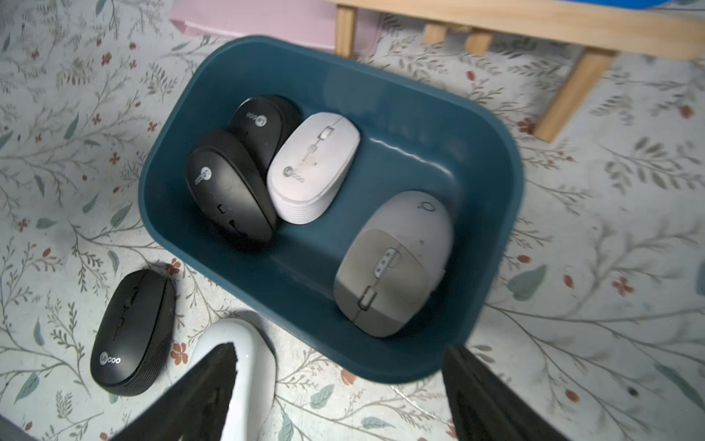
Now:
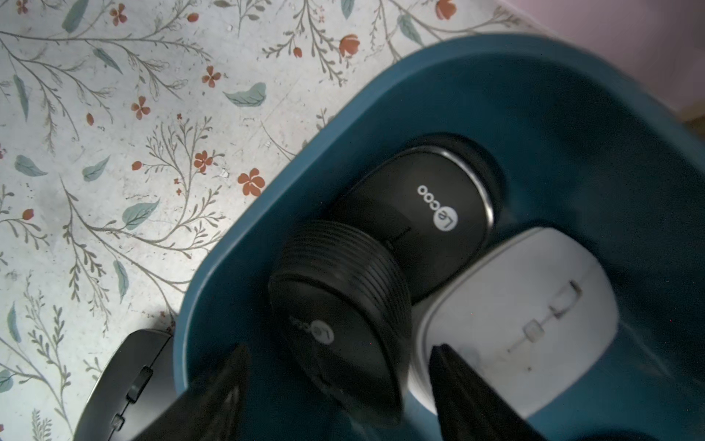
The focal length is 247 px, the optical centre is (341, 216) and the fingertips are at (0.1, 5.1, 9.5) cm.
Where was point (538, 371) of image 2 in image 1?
[320, 163]
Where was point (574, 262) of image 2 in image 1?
[329, 119]
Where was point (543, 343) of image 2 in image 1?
[318, 151]
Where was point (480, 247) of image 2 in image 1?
[283, 128]
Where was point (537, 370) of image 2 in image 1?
[319, 163]
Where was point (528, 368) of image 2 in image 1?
[315, 163]
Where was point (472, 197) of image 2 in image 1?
[269, 107]
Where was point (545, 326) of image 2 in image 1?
[317, 144]
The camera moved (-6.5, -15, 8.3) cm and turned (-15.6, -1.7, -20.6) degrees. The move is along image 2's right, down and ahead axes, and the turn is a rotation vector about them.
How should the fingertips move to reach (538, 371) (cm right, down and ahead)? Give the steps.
Same point in image 1: (320, 163)
Lens distortion: small
Without the rotation = (320, 163) rotated by (15.6, 1.7, 20.6) degrees = (360, 85)
Disparity in y = 85 - 371 = -286 px
Pixels from centre = 85 - 216 = -131 px
Depth = (focal length * move down - pixels from centre * move ahead) / disparity = (247 * (-15) - (-131) * 8.3) / (-286) = (-3705 - (-1087.3)) / (-286) = -2617.7 / (-286) = 9.2 cm
Right of the camera ~ 7.4 cm
Down from the camera ~ 5.4 cm
Offset = (right, down, depth) - fingertips = (7.4, 5.4, 9.2) - (0.1, 5.1, 9.5) = (7.3, 0.3, -0.3) cm
Between the fingers? no
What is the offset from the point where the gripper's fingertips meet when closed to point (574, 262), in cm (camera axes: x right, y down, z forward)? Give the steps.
Same point in image 1: (329, 119)
Lens distortion: small
Without the rotation = (329, 119) rotated by (15.6, 1.7, 20.6) degrees = (389, 35)
Disparity in y = 35 - 262 = -227 px
Pixels from centre = 35 - 216 = -181 px
Depth = (focal length * move down - pixels from centre * move ahead) / disparity = (247 * (-15) - (-181) * 8.3) / (-227) = (-3705 - (-1502.3)) / (-227) = -2202.7 / (-227) = 9.7 cm
Right of the camera = (x - centre x) * depth / focal length = (574 - 341) * 9.7 / 247 = 9.2 cm
Down from the camera = (y - centre y) * depth / focal length = (262 - 216) * 9.7 / 247 = 1.8 cm
Offset = (right, down, depth) - fingertips = (9.2, 1.8, 9.7) - (0.1, 5.1, 9.5) = (9.1, -3.3, 0.2) cm
Between the fingers? no
